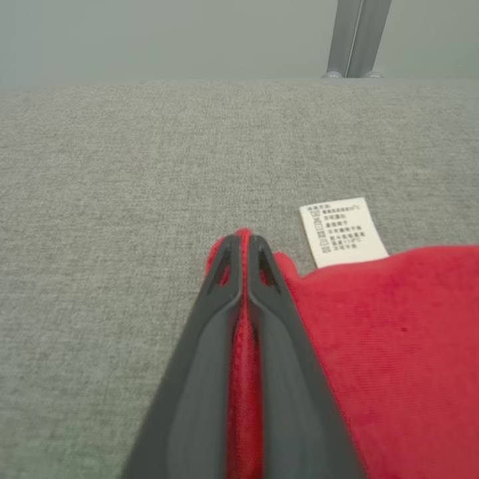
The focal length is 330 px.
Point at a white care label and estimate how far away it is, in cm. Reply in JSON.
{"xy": [342, 232], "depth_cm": 12.2}
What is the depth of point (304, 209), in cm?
13.1
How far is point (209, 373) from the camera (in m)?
0.063
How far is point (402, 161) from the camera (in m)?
0.150
